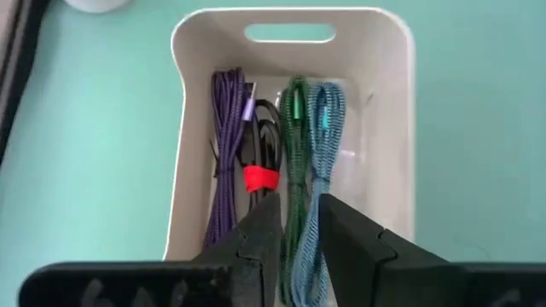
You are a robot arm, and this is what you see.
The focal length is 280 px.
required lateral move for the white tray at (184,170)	left
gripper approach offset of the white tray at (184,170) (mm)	77
